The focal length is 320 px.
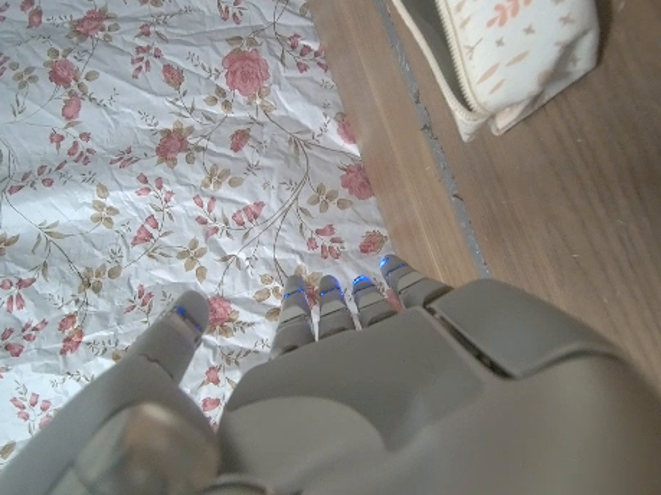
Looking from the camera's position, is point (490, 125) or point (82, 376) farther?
point (82, 376)

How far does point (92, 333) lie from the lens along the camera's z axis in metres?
0.468

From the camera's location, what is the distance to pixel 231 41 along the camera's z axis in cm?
57.3

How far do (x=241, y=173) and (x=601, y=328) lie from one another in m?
0.483

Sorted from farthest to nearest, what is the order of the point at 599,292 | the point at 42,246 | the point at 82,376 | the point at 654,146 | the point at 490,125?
1. the point at 42,246
2. the point at 82,376
3. the point at 490,125
4. the point at 599,292
5. the point at 654,146

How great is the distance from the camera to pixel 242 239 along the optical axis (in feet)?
1.653

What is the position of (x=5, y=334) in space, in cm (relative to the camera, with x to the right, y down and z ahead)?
(-48.9, 12.1, 46.9)

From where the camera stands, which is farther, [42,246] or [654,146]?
[42,246]

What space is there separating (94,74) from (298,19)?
0.369m

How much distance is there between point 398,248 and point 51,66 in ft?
2.182

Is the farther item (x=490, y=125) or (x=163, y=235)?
(x=163, y=235)

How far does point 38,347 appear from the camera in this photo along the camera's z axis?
0.462m

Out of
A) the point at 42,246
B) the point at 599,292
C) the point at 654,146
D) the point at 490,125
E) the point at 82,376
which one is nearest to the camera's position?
the point at 654,146

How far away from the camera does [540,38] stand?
0.119m

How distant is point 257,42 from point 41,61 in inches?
15.09

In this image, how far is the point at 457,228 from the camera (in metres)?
0.276

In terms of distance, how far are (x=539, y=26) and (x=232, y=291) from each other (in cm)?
45.2

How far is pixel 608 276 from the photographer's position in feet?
0.475

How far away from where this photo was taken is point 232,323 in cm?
47.3

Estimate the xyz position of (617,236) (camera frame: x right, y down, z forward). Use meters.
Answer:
(0.117, -0.004, 0.135)

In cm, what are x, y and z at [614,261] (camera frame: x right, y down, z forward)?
(12.1, 0.6, 14.0)

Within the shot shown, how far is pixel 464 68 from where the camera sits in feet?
0.466

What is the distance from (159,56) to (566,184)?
2.128 feet
